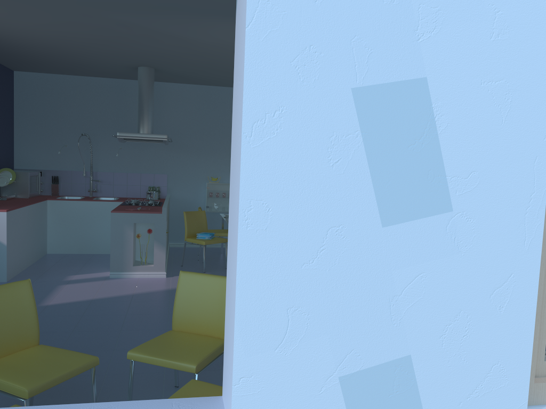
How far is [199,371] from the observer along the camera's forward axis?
7.42ft

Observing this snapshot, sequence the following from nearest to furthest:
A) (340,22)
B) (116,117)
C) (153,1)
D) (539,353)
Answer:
(340,22), (539,353), (153,1), (116,117)

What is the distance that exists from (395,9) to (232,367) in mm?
872

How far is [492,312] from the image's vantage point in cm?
116

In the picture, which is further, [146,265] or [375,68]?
[146,265]

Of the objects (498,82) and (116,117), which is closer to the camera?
(498,82)

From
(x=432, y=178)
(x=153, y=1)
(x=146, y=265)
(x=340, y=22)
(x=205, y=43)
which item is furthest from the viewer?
(x=146, y=265)

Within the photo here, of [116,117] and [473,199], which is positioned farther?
[116,117]

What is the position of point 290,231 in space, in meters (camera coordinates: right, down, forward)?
(0.04, 0.06, 1.04)

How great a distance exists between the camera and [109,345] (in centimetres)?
337

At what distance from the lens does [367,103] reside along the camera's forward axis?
3.45 ft

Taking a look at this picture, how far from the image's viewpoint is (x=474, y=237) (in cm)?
113

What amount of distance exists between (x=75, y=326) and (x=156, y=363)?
1756 millimetres

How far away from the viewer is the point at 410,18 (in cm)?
105

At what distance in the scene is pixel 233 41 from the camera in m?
4.56

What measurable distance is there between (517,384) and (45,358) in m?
2.00

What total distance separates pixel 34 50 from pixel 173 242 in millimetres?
3275

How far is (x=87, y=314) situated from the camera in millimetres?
4009

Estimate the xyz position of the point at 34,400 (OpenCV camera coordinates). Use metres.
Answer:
(-1.29, 1.07, 2.56)

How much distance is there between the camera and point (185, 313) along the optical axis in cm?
267

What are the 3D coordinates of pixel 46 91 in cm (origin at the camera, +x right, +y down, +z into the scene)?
(-326, -162, 679)

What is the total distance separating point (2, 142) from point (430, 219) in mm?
6622

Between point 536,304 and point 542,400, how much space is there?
1.00 ft
